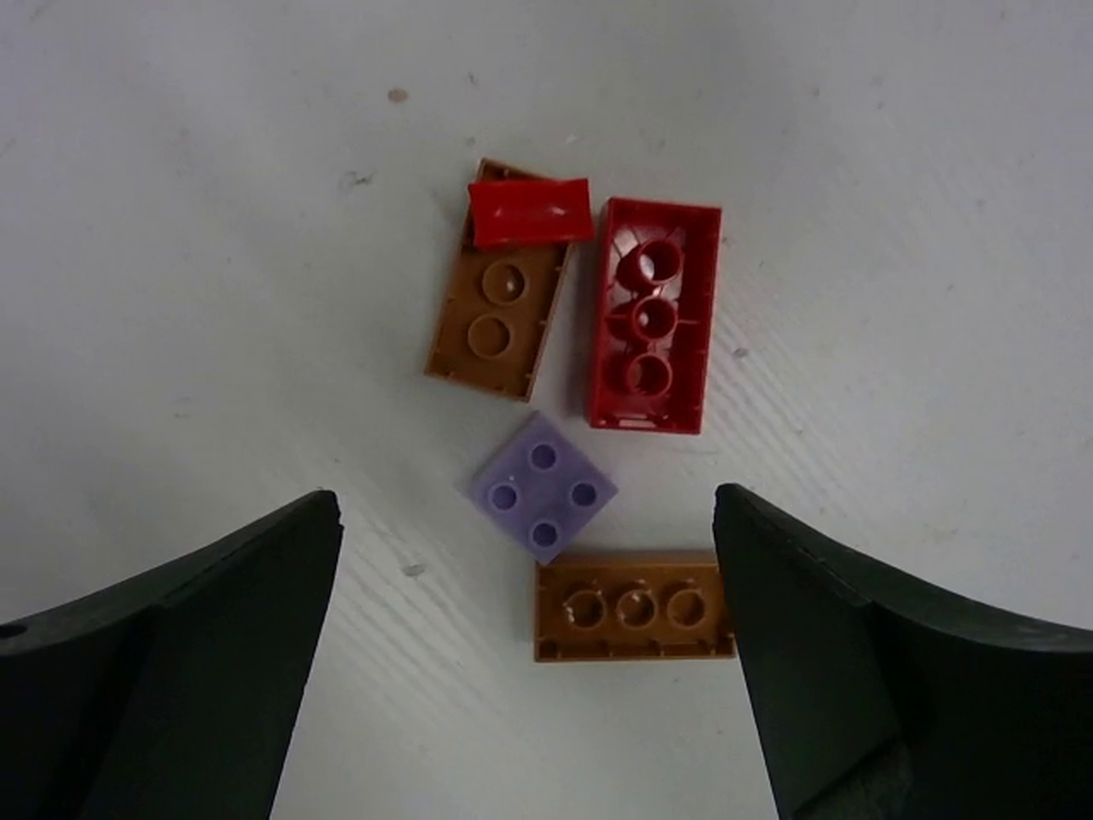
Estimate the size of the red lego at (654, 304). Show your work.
Real size: about 6.4 cm
Edges: (643, 430), (664, 204)
Size in pixels = sqrt((664 - 643)^2 + (430 - 204)^2) = 227 px
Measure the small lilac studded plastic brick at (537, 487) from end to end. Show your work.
Real size: about 3.2 cm
Edges: (501, 452), (581, 529)
Size in pixels = sqrt((581 - 501)^2 + (529 - 452)^2) = 111 px
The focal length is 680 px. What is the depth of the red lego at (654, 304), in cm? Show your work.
Distance = focal length * real size / size in pixels = 680 * 6.4 / 227 = 19.2 cm
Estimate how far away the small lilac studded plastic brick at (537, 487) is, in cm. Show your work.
Distance = focal length * real size / size in pixels = 680 * 3.2 / 111 = 19.6 cm
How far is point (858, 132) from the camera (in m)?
0.208
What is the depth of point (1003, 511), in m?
0.226
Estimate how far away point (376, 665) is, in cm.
21.5
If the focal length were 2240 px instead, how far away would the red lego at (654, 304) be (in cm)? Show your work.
Distance = focal length * real size / size in pixels = 2240 * 6.4 / 227 = 63.2 cm
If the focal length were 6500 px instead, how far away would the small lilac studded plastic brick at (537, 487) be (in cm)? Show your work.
Distance = focal length * real size / size in pixels = 6500 * 3.2 / 111 = 187.4 cm
